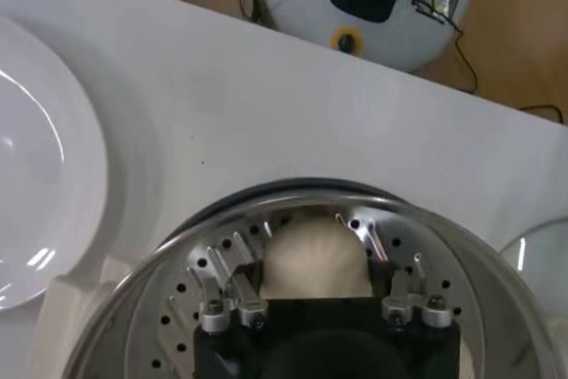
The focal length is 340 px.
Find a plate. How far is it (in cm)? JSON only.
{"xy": [41, 154], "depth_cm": 35.9}
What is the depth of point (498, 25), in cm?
113.6
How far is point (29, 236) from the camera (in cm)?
36.9
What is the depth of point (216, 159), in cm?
38.1
